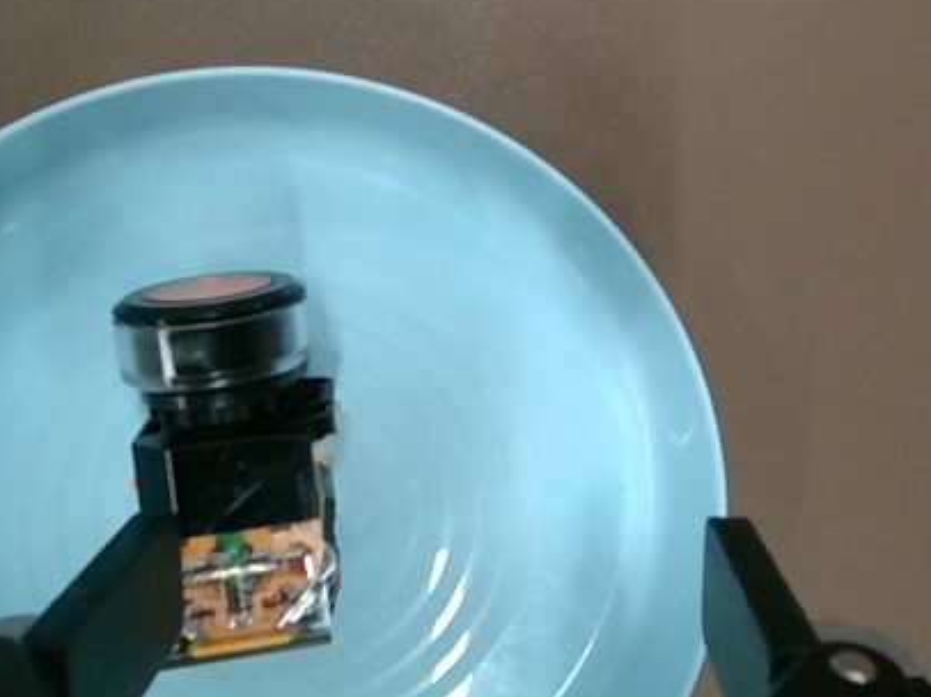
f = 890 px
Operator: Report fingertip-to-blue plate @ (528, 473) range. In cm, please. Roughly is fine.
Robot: 3
